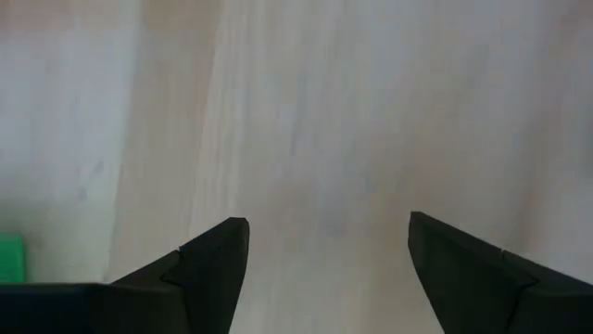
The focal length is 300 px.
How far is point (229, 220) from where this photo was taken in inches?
3.85

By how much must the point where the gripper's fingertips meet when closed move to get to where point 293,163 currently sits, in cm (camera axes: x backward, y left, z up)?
(-2.4, 1.3, 2.2)

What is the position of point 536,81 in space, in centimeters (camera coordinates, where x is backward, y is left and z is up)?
(-11.2, -9.0, 3.4)

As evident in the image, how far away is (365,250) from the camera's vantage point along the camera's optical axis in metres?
0.13

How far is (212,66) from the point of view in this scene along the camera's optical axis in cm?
14.5

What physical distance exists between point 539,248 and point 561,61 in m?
0.07

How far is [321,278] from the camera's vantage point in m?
0.13

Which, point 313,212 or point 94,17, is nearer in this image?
point 313,212

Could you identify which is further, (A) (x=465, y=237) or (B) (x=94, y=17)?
(B) (x=94, y=17)

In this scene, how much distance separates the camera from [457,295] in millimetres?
78

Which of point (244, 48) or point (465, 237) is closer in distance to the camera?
point (465, 237)

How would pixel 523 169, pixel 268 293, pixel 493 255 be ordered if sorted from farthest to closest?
pixel 268 293 > pixel 523 169 > pixel 493 255

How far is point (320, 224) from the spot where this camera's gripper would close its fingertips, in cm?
2.1

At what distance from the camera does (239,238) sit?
0.09 meters

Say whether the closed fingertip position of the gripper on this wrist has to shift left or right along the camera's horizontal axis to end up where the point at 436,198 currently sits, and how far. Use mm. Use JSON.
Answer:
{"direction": "right", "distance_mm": 46}

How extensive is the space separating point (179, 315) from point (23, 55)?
0.20 m

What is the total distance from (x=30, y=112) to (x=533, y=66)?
9.66 inches

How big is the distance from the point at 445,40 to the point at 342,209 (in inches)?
3.16

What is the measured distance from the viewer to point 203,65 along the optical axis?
0.479 ft

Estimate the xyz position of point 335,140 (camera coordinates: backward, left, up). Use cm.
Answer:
(-13.1, -1.6, 1.3)

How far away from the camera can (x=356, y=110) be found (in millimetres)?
129

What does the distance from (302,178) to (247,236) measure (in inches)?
1.58

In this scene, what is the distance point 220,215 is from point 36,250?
11.5 cm

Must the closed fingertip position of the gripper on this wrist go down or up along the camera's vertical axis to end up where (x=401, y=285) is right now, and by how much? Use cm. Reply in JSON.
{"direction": "down", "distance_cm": 2.8}

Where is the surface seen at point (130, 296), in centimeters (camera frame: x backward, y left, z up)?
(-4.4, 2.5, -1.9)

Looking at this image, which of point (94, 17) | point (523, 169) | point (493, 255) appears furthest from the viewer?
point (94, 17)

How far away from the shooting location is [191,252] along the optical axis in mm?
72
